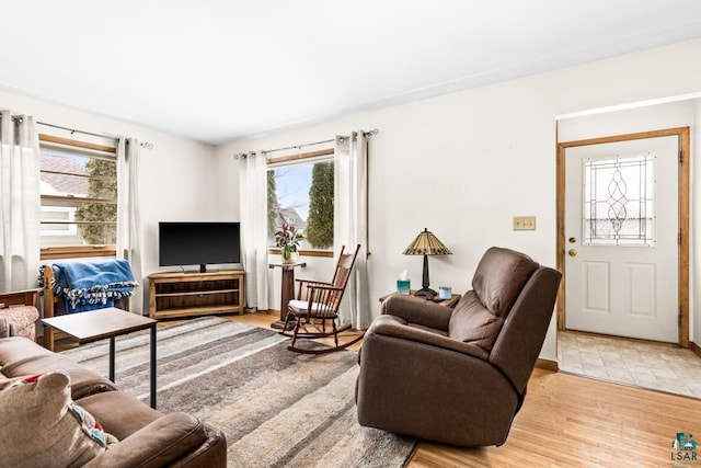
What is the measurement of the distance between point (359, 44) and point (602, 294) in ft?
11.2

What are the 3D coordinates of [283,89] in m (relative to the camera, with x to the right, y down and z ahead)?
(-0.63, -1.35, 3.19)

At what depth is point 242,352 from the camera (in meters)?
3.09

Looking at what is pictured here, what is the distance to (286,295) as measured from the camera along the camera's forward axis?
13.2 ft

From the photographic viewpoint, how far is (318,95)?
10.9 ft

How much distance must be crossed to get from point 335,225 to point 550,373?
2.47 meters

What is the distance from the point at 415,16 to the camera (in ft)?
6.99

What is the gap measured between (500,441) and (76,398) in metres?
1.84

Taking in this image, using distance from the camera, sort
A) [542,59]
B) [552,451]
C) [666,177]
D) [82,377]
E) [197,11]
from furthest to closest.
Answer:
[666,177], [542,59], [197,11], [552,451], [82,377]

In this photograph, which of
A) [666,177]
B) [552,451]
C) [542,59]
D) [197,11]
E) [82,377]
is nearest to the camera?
[82,377]

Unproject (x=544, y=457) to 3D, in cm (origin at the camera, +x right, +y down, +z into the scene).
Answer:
(96, 110, 168)

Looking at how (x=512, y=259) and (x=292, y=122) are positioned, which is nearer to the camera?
(x=512, y=259)

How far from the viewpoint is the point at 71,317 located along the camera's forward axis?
2121 millimetres

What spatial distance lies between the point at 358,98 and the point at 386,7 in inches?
53.3

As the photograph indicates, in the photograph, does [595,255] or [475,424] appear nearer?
[475,424]

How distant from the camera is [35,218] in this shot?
3281mm

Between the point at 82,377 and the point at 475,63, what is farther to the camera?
the point at 475,63

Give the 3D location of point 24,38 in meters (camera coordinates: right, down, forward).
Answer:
(-2.25, -1.35, 2.36)

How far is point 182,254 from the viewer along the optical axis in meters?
4.36

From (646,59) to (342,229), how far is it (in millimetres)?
2914

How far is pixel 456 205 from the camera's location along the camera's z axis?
10.6 feet

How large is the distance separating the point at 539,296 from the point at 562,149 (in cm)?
278

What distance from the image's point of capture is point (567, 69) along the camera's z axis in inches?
108
